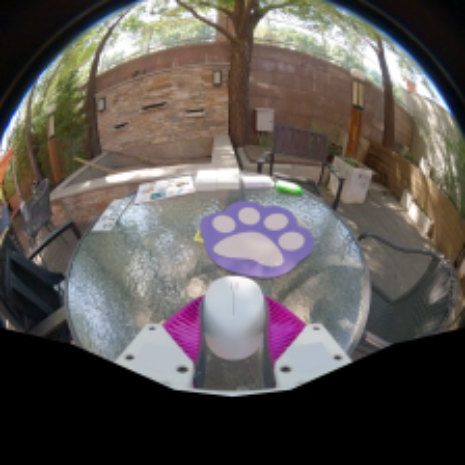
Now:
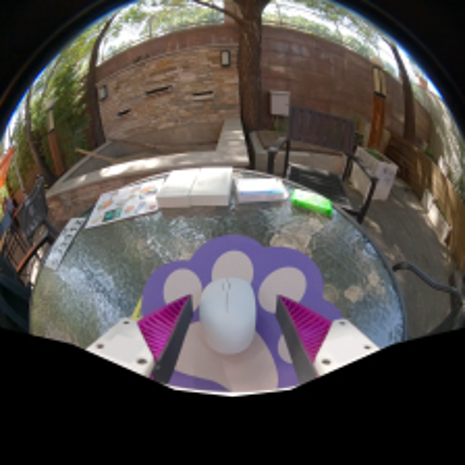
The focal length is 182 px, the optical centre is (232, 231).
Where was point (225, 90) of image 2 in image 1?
[215, 108]
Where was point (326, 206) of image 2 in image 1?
[297, 189]
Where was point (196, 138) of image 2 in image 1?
[187, 152]
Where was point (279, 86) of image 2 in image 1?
[264, 103]
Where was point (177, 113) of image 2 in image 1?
[171, 128]
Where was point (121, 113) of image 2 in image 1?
[118, 125]
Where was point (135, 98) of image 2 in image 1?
[133, 112]
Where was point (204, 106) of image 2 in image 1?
[196, 123]
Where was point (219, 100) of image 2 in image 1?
[209, 117]
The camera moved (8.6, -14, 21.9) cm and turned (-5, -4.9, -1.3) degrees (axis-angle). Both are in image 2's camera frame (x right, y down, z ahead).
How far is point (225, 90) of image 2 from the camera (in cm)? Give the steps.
In image 1: (215, 108)
Lens distortion: too large to triangulate
Depth ≈ 212.5 cm
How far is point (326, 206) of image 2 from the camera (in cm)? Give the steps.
In image 1: (297, 189)
Lens distortion: too large to triangulate
Depth ≈ 33.0 cm
